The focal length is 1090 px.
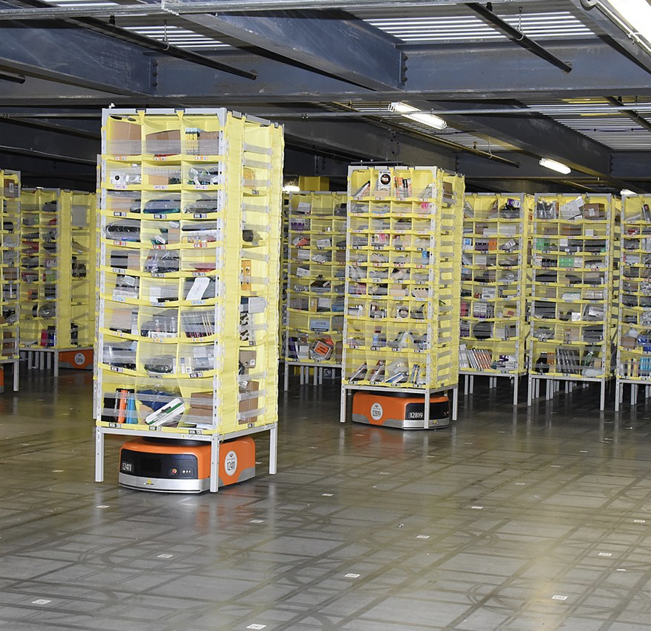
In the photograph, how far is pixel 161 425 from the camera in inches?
368

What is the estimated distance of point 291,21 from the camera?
28.0 ft

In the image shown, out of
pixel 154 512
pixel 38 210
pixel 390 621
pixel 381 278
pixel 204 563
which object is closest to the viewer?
pixel 390 621

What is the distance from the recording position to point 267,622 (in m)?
6.04

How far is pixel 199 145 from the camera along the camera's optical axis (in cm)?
923

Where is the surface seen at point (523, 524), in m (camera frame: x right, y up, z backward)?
(1.55, -1.65, -8.55)

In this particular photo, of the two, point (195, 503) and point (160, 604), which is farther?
point (195, 503)

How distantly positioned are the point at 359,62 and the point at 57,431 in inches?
233

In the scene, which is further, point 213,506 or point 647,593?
point 213,506

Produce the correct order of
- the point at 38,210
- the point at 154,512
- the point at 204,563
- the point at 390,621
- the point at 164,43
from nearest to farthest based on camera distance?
the point at 390,621 → the point at 204,563 → the point at 154,512 → the point at 164,43 → the point at 38,210

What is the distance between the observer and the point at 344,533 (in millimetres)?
8133

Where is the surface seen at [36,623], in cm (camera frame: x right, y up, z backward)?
(-157, -167, -592)

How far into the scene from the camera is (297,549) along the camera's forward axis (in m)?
7.63

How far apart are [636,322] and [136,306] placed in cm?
985

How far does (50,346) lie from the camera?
19625 mm

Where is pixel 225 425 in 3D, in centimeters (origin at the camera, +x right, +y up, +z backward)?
(-86, -95, -935)

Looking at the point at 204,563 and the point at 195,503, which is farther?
the point at 195,503

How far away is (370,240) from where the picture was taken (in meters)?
13.8

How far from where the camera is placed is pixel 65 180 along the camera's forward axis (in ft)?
93.7

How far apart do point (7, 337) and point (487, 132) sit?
7.84 meters

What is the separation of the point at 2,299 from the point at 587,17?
1080 cm

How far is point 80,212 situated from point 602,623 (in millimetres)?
15541

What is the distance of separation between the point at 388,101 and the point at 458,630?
7060 millimetres
